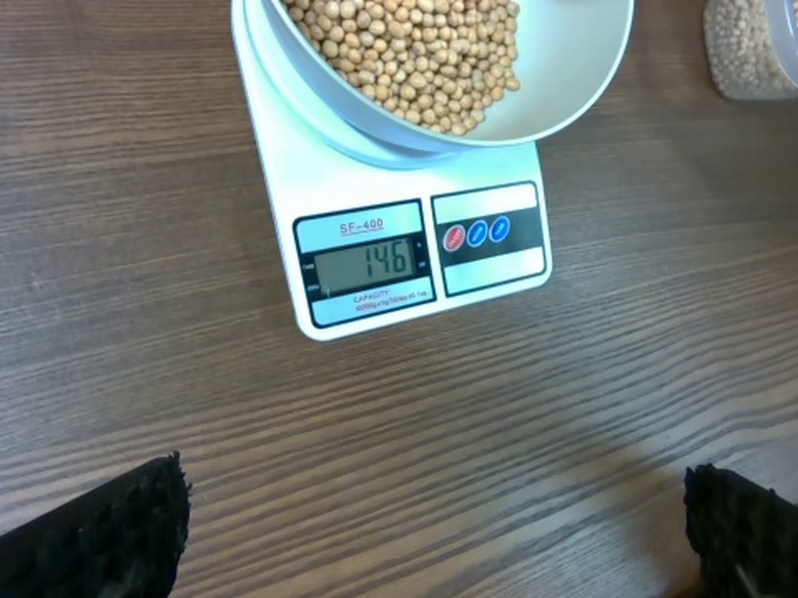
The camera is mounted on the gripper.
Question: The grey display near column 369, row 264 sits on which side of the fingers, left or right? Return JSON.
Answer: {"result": "left"}

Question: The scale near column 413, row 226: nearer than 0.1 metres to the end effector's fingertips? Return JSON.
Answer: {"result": false}

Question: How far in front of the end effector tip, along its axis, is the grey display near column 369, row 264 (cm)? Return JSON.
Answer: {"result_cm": 18.4}

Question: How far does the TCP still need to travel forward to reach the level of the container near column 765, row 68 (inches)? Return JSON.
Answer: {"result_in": 12.7}

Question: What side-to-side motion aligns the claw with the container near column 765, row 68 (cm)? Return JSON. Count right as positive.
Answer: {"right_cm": 21.2}

